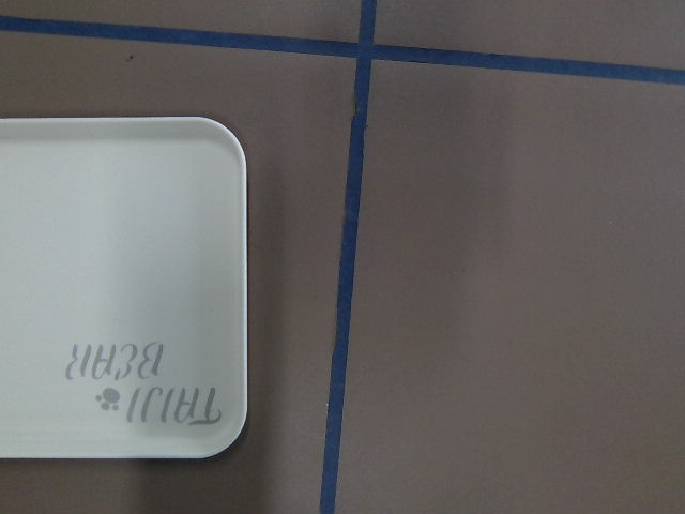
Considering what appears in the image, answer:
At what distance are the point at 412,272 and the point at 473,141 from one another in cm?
10.0

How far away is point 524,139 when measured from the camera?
34.3 cm

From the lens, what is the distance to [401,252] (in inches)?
13.46

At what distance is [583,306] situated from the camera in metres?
0.34

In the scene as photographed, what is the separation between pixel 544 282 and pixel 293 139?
199 mm

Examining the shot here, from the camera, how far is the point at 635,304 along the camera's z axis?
0.34m

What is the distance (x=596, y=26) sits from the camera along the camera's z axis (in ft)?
1.13

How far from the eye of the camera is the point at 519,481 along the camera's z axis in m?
0.34

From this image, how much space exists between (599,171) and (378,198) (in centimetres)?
15.5

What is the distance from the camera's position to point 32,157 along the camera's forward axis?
33.7 cm

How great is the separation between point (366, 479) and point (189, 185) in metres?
0.23

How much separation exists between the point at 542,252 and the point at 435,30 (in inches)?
6.72

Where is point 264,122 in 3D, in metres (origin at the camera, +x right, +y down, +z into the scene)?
(-0.054, -0.091, 0.341)

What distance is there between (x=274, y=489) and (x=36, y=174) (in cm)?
27.0

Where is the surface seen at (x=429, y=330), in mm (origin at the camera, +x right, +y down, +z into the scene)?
(59, 52, 342)

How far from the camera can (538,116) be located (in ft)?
1.13

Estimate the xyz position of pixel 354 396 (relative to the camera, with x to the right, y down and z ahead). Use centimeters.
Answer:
(0.8, 9.7, 34.1)

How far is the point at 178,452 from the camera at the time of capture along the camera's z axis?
0.34 metres
